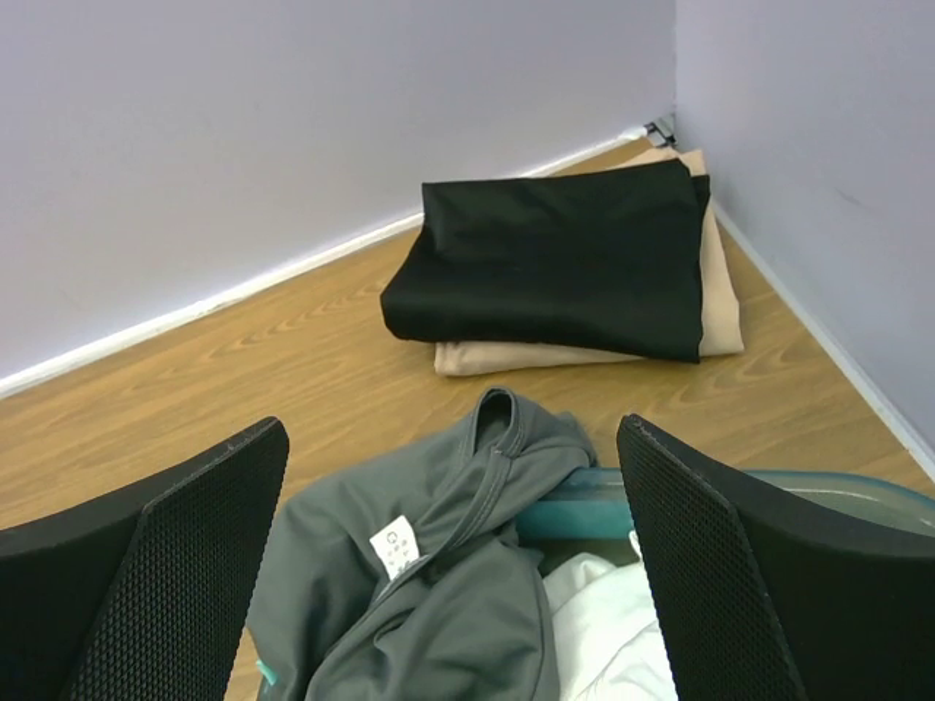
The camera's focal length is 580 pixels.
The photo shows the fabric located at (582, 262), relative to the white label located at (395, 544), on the right.
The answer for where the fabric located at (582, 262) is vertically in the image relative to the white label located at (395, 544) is up.
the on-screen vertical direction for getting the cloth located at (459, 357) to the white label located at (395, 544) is down
